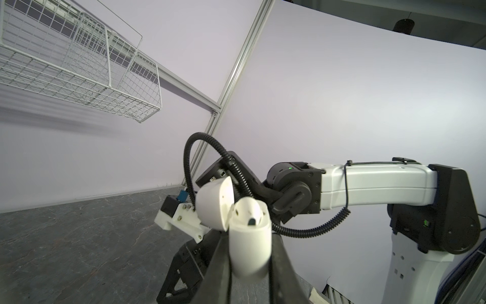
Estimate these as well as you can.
- For the white earbud, is its width over 0.0079 m?
Options: Yes | No
- Yes
- Can you measure the white charging case seen at column 249, row 245 to the white earbud seen at column 249, row 210?
- 0.013 m
